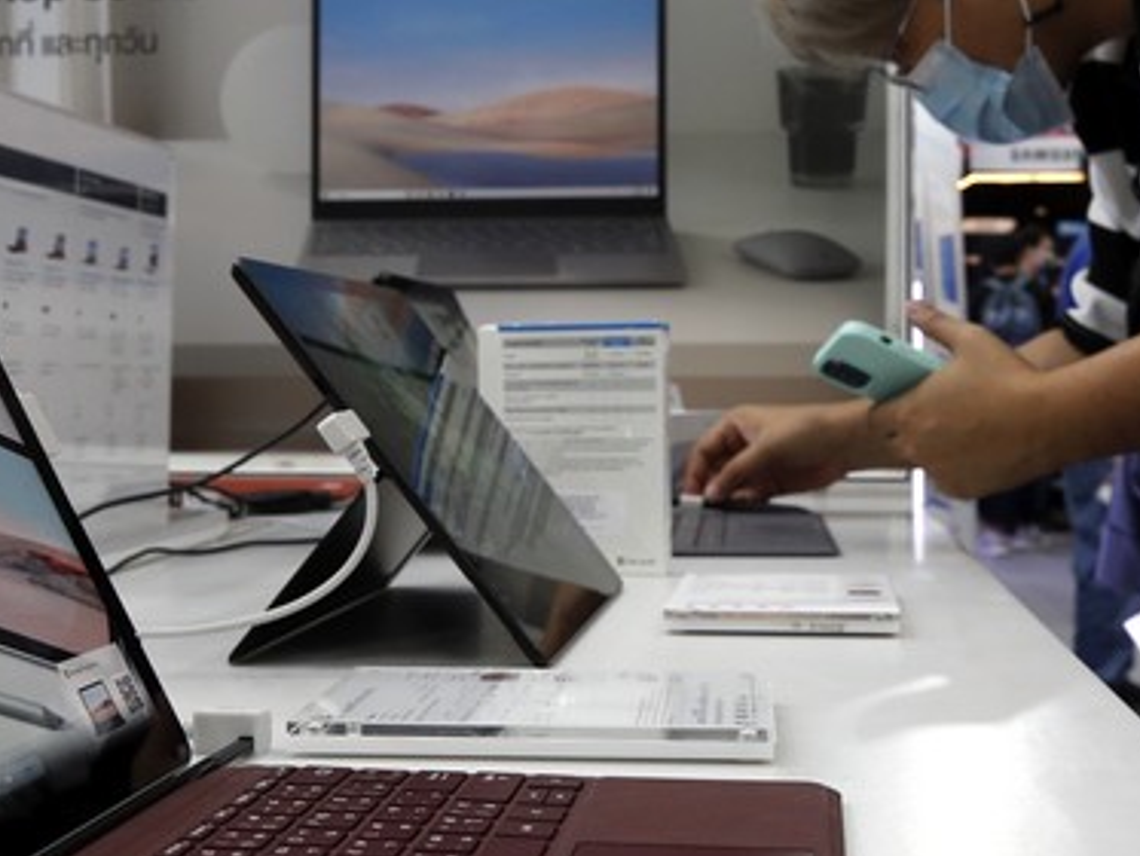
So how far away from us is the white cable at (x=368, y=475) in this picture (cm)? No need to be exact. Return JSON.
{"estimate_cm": 78}
